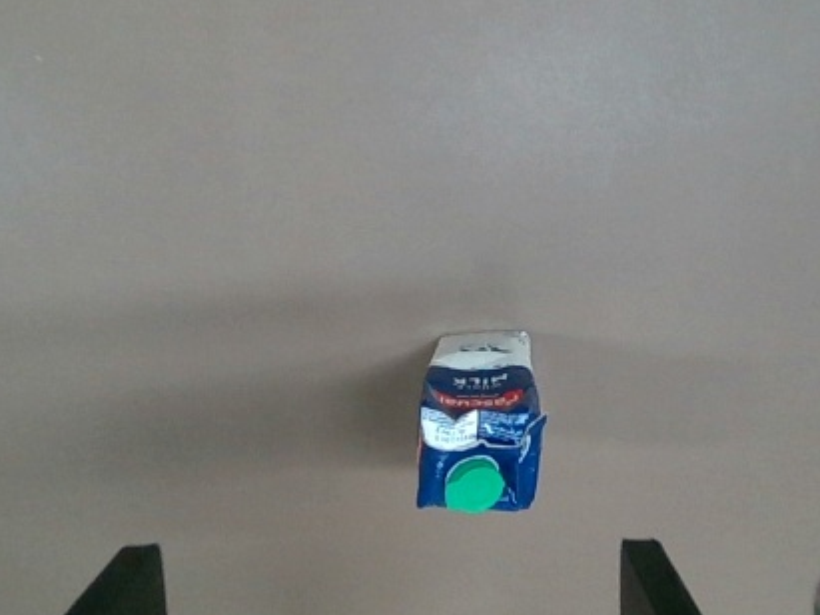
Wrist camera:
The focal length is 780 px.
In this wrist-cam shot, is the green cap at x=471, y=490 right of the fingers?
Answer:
Yep
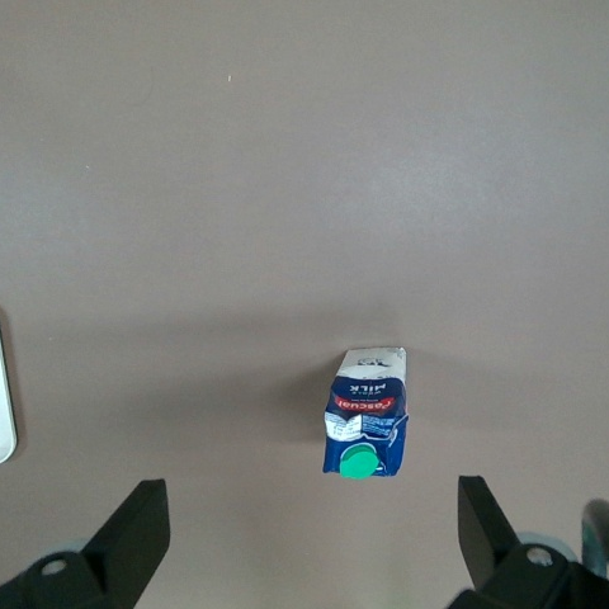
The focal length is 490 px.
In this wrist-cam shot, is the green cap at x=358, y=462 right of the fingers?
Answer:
Yep
